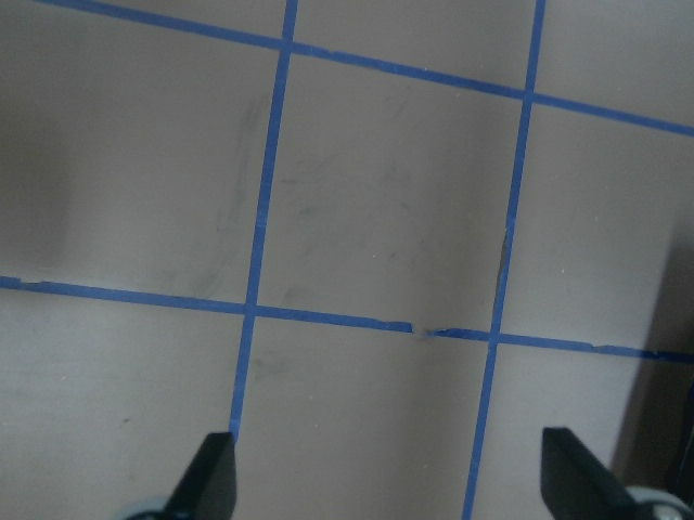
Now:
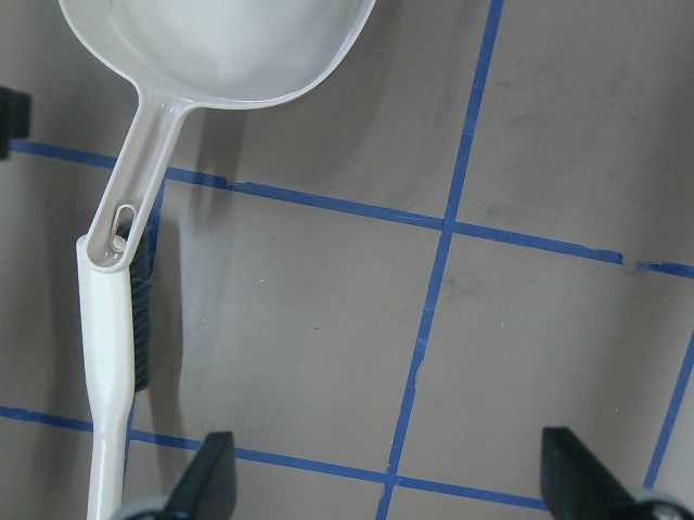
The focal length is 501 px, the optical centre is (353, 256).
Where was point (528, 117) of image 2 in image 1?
[314, 208]
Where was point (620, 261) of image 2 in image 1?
[410, 330]
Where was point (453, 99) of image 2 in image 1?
[244, 194]
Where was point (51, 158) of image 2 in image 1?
out of view
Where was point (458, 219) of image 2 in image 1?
[258, 303]
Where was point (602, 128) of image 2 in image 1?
[380, 215]
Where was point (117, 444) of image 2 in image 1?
out of view
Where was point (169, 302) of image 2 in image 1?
out of view
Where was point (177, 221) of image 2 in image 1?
out of view
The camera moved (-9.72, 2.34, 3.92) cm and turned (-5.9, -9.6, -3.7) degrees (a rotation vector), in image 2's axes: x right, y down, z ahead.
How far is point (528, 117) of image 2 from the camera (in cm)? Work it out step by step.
Same point in image 1: (314, 208)
Lens distortion: small
With the camera's turn undone = (314, 208) rotated by (5.9, 9.6, 3.7) degrees = (403, 155)
Shift in x = 403 - 528 = -125 px
Pixels from centre = 403 - 353 = 50 px
Depth = (focal length * move right - pixels from centre * move ahead) / shift = (501 * (-9.72) - 50 * 3.92) / (-125) = (-4869.72 - 196) / (-125) = -5065.72 / (-125) = 40.5 cm
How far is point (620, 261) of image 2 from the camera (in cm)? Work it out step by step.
Same point in image 1: (410, 330)
Lens distortion: small
With the camera's turn undone = (410, 330) rotated by (5.9, 9.6, 3.7) degrees = (493, 286)
Shift in x = 493 - 620 = -127 px
Pixels from centre = 493 - 353 = 140 px
Depth = (focal length * move right - pixels from centre * move ahead) / shift = (501 * (-9.72) - 140 * 3.92) / (-127) = (-4869.72 - 548.8) / (-127) = -5418.52 / (-127) = 42.7 cm
